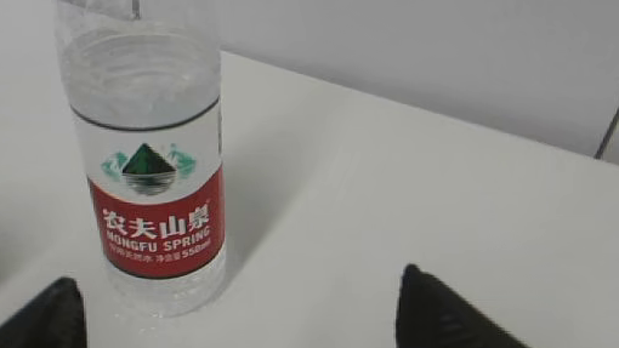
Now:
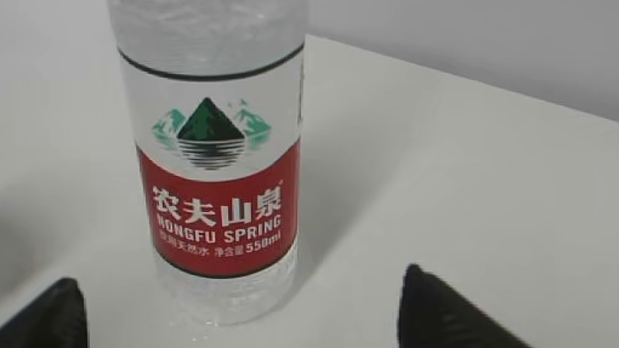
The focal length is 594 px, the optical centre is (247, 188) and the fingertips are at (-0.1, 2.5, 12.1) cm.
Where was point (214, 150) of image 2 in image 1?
[152, 180]
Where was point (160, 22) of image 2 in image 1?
[104, 85]
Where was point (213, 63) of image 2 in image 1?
[148, 117]
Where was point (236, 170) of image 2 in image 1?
[170, 195]
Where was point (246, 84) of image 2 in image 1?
[175, 132]
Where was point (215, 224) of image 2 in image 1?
[156, 237]
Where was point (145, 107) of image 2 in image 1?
[94, 150]
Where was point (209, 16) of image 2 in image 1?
[143, 79]
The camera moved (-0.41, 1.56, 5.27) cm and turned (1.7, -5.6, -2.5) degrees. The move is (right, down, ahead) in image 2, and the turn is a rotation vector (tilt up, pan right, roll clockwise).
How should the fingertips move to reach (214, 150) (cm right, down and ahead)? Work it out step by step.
Same point in image 1: (152, 180)
Lens distortion: small
With the camera's turn undone = (152, 180) rotated by (-1.7, 5.6, 2.5) degrees = (211, 195)
Shift in y = 195 - 150 = 45 px
Pixels from centre = 195 - 188 = 7 px
Depth = (focal length * move down - pixels from centre * move ahead) / shift = (594 * 1.56 - 7 * 5.27) / 45 = (926.64 - 36.89) / 45 = 889.75 / 45 = 19.8 cm
Right of the camera = (x - centre x) * depth / focal length = (214 - 247) * 19.8 / 594 = -1.1 cm
Down from the camera = (y - centre y) * depth / focal length = (150 - 188) * 19.8 / 594 = -1.3 cm
Offset = (right, down, depth) - fingertips = (-1.1, -1.3, 19.8) - (-0.1, 2.5, 12.1) = (-1.0, -3.8, 7.7) cm
Between the fingers? no
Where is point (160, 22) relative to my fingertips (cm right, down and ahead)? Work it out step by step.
Same point in image 1: (104, 85)
Lens distortion: small
With the camera's turn undone = (104, 85) rotated by (-1.7, 5.6, 2.5) degrees = (169, 100)
Shift in y = 100 - 22 = 78 px
Pixels from centre = 100 - 188 = -88 px
Depth = (focal length * move down - pixels from centre * move ahead) / shift = (594 * 1.56 - (-88) * 5.27) / 78 = (926.64 - (-463.76)) / 78 = 1390.4 / 78 = 17.8 cm
Right of the camera = (x - centre x) * depth / focal length = (160 - 247) * 17.8 / 594 = -2.6 cm
Down from the camera = (y - centre y) * depth / focal length = (22 - 188) * 17.8 / 594 = -5.0 cm
Offset = (right, down, depth) - fingertips = (-2.6, -5.0, 17.8) - (-0.1, 2.5, 12.1) = (-2.5, -7.5, 5.7) cm
Between the fingers? no
